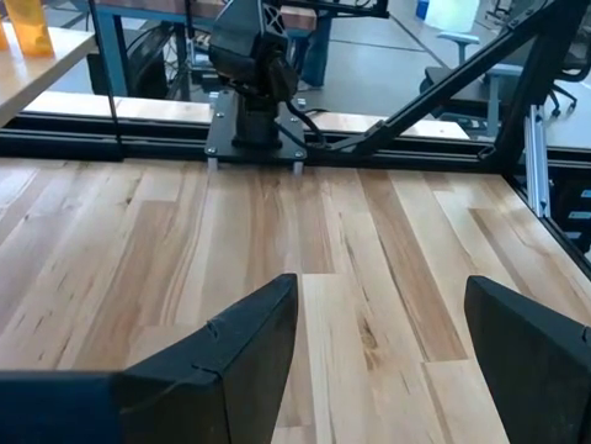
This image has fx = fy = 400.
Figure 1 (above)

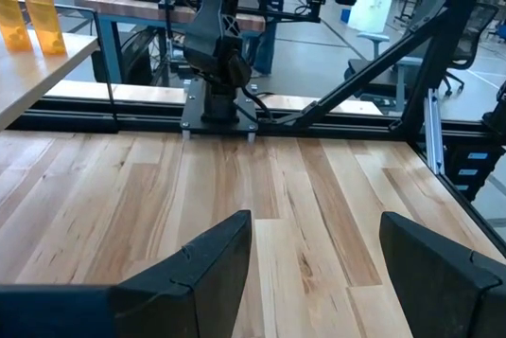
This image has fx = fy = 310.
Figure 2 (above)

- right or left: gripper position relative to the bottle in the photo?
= right
